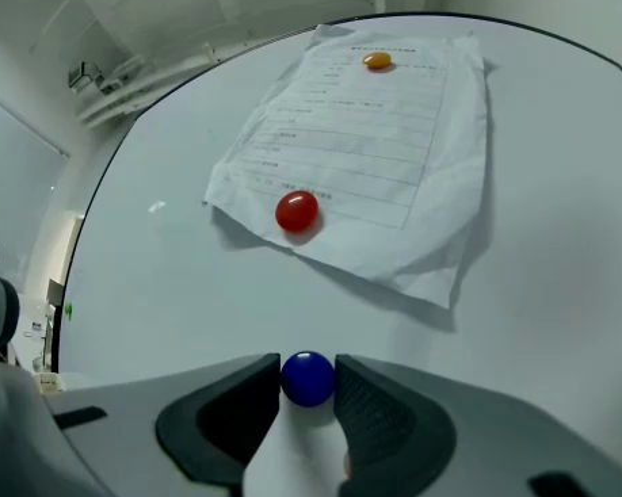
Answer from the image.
> is the spot at pixel (187, 137) behind the spot at pixel (210, 165) depth-wise
Yes or no?
yes
> Distance from camera: which is greater, the spot at pixel (136, 262) or the spot at pixel (130, 383)?
the spot at pixel (136, 262)
> Estimate the distance that separates the spot at pixel (290, 259) and the spot at pixel (130, 383). (Unit: inches)
8 inches
> Let me check the distance from the spot at pixel (458, 127) to the spot at pixel (136, 262). (Unit: inches)
13 inches
> Looking at this photo, what's the depth of the spot at pixel (290, 259) in inches?
5 inches
> How far does the spot at pixel (458, 127) lie from the point of view of this shot in inches?
5 inches
